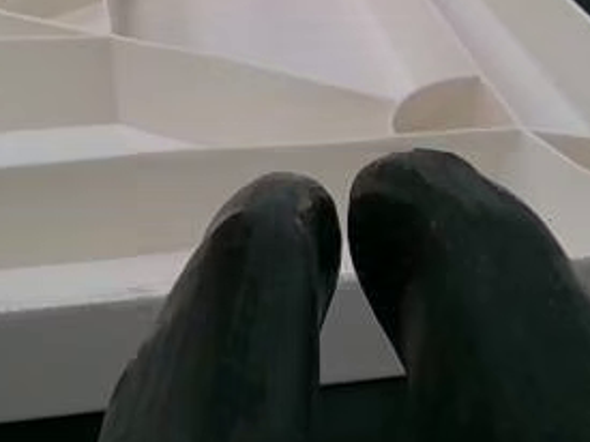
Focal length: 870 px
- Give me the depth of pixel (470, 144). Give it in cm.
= 22.7
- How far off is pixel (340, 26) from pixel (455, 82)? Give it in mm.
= 66
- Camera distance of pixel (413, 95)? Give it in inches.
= 10.0
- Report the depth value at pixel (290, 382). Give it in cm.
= 6.6
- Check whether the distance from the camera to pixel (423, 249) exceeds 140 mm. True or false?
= false
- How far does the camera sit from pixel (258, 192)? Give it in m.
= 0.085
